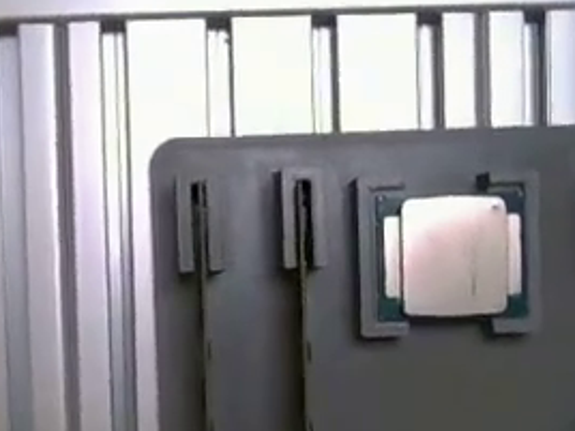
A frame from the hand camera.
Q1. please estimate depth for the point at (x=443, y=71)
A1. 33.9 cm

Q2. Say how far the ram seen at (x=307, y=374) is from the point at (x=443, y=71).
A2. 12.7 cm

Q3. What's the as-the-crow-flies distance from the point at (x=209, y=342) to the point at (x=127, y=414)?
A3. 4.3 cm

